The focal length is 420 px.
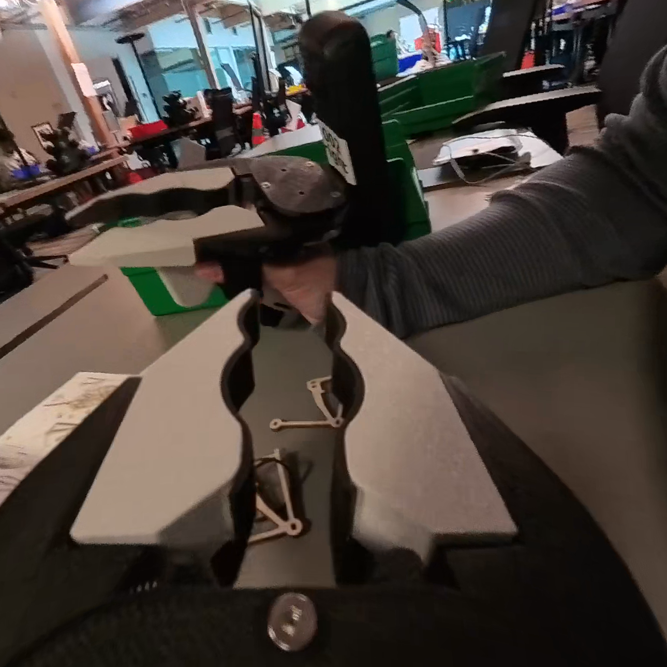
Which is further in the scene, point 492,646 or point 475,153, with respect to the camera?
point 475,153

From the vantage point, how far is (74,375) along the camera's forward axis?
34.5cm

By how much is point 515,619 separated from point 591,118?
6.763 ft

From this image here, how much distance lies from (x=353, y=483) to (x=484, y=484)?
2.2 cm

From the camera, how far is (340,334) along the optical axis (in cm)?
11.9

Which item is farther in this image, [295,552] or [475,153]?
[475,153]

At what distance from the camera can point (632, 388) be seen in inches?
8.69

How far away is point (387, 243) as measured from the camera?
29.2 cm

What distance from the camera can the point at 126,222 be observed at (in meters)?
0.256

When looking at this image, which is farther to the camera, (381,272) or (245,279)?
(381,272)

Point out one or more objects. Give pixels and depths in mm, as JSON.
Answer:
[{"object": "grey table", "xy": [553, 405], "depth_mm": 220}]

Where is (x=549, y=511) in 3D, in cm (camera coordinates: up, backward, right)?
(-2.9, -7.0, 3.4)

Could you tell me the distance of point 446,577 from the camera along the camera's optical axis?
64 mm

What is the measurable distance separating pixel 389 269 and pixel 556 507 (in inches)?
8.75

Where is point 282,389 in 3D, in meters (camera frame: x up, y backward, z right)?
(-0.037, -0.274, -0.036)

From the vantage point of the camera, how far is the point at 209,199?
9.83 inches

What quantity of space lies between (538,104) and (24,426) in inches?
35.05

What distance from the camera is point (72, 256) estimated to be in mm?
203
